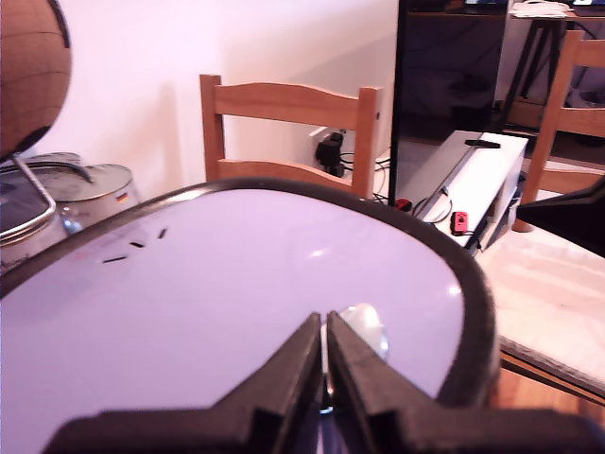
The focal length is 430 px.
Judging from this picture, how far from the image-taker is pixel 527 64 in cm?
205.7

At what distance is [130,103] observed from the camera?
703 millimetres

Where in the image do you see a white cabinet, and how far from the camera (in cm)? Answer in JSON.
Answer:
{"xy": [462, 180], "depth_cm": 132.7}

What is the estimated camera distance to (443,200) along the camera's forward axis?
122.2 centimetres

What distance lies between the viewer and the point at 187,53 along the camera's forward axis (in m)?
0.762

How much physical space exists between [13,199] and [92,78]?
0.883 ft

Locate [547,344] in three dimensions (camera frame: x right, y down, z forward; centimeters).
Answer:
(39.4, 19.5, 70.2)

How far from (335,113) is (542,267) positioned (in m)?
0.555

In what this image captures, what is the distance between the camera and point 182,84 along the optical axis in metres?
0.774

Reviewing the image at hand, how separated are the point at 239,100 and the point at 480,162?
3.275ft

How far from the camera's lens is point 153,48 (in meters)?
0.708

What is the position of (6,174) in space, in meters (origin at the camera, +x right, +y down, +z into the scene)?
(-0.349, -0.060, 0.500)

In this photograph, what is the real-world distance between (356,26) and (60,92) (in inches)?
36.41

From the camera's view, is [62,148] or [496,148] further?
[496,148]

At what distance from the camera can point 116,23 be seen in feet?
2.123

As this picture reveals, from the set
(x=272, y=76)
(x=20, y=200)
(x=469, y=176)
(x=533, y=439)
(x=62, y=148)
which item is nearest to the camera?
(x=533, y=439)

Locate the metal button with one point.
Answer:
(368, 325)

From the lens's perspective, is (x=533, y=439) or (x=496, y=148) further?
(x=496, y=148)

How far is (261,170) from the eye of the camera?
2.387 ft
